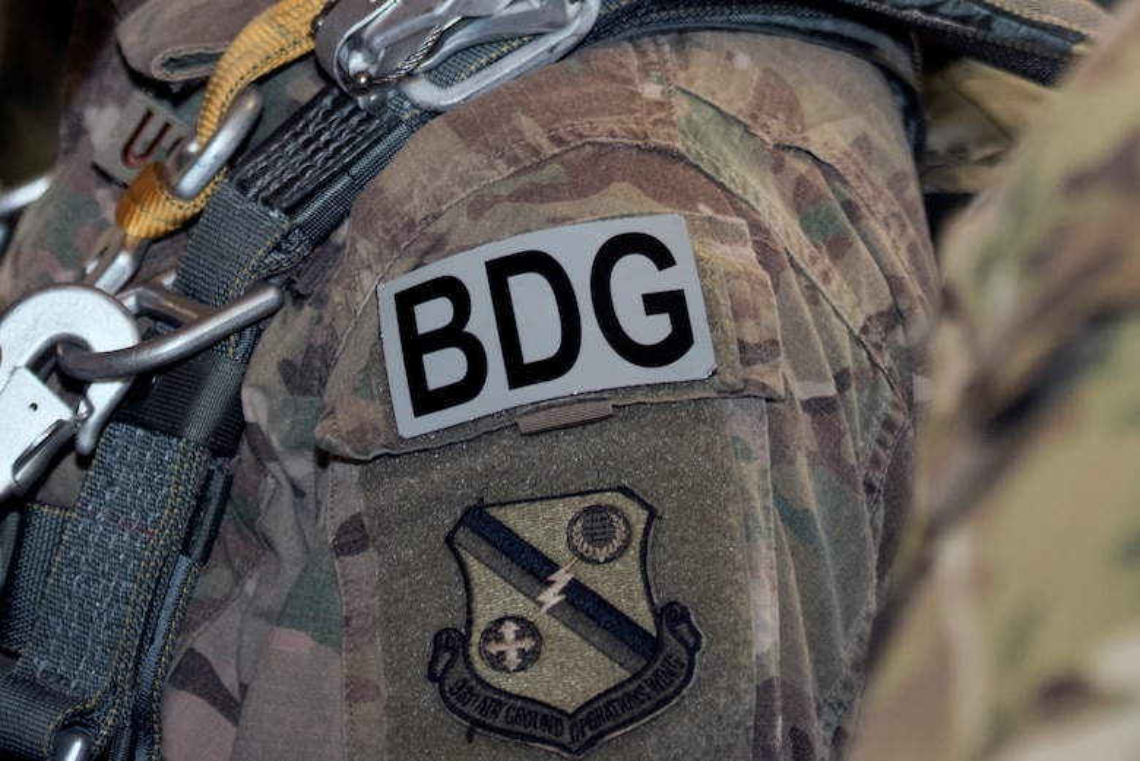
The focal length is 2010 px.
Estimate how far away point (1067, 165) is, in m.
0.374
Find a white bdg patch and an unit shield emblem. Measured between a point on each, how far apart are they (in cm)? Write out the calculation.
White bdg patch: pixel (544, 320), depth ≈ 56.5 cm
Unit shield emblem: pixel (561, 624), depth ≈ 55.5 cm
Gap across the image ≈ 8.4 cm
Depth gap = 56.5 - 55.5 = 1.0 cm
Distance = √(gap across the image² + depth gap²) = √(8.4² + 1.0²) = 8.5 cm
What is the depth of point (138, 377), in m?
0.636
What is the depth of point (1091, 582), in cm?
36.0
